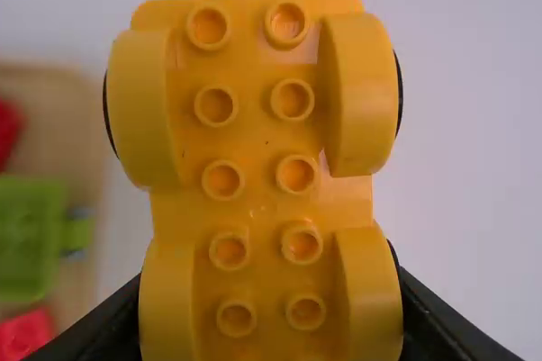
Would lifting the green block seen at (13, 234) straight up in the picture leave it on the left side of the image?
Yes
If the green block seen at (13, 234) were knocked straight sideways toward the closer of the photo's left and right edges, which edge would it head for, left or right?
Left
